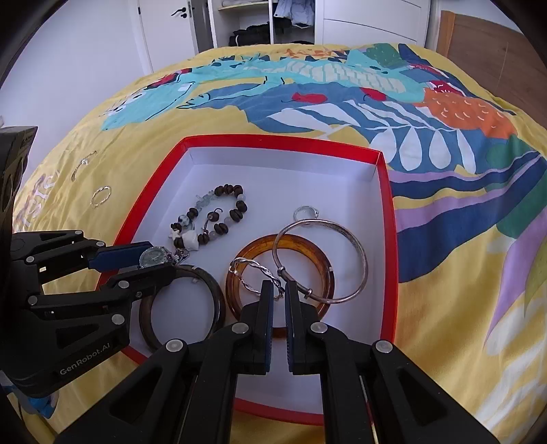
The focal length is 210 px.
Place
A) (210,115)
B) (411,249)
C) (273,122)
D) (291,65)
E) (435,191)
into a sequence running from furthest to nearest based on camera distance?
1. (291,65)
2. (210,115)
3. (273,122)
4. (435,191)
5. (411,249)

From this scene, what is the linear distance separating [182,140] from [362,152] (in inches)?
7.11

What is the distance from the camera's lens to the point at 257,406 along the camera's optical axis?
0.085 m

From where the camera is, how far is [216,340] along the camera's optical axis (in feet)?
0.228

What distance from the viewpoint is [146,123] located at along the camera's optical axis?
0.314 metres

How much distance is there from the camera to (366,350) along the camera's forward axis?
0.069 m

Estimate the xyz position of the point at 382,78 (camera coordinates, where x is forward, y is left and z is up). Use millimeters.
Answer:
(402, -280, 416)

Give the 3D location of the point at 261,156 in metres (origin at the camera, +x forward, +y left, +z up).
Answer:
(0.199, 0.017, 0.076)

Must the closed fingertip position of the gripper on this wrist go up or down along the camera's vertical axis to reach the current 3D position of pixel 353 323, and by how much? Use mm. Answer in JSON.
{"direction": "down", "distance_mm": 24}

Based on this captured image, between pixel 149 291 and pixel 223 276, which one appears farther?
pixel 223 276

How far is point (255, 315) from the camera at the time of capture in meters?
0.089

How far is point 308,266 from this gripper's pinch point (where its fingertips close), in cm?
3.1

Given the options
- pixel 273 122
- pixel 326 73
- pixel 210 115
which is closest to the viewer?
pixel 273 122

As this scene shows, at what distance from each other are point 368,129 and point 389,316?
9.29 inches

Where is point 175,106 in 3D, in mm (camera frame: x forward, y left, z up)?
(338, 210, 260)

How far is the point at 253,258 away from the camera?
156 mm

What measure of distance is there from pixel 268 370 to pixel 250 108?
32.9 cm

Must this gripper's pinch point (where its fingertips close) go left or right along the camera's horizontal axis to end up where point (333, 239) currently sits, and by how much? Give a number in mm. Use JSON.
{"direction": "right", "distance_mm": 42}

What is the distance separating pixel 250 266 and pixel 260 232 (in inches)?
1.23

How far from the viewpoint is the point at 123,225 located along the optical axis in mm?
142

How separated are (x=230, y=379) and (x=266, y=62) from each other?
721 millimetres

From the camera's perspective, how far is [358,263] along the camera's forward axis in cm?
14.8

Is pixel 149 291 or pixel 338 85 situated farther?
pixel 338 85

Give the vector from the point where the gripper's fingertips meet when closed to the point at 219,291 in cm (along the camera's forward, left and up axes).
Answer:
(1.2, 4.2, -0.5)

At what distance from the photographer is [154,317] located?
134mm

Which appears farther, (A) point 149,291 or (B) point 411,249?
(B) point 411,249

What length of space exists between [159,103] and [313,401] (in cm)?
58.9
